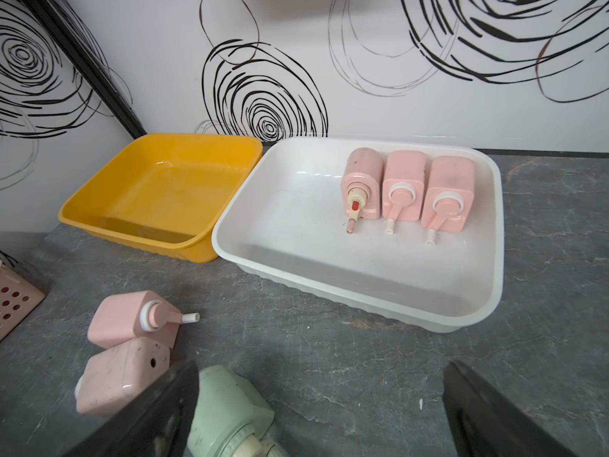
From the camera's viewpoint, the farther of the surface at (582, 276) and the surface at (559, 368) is the surface at (582, 276).
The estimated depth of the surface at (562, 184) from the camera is 35.6cm.
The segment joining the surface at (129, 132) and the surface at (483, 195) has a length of 89.9cm.
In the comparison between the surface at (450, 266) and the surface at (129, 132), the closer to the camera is the surface at (450, 266).
